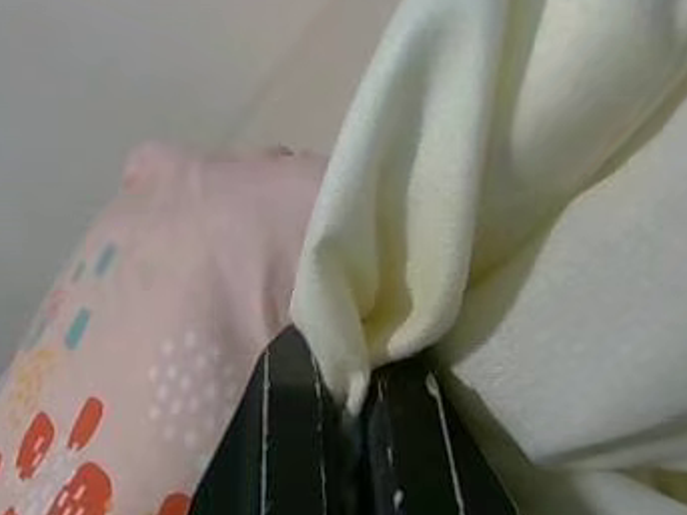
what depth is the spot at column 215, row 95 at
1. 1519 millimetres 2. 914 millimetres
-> 2
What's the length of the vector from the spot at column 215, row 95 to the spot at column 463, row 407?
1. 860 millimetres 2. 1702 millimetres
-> 1
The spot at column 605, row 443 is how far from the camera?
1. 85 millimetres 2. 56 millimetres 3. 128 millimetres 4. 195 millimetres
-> 1
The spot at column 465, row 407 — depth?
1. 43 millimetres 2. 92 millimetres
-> 2
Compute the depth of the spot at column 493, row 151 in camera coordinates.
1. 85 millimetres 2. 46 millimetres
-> 1
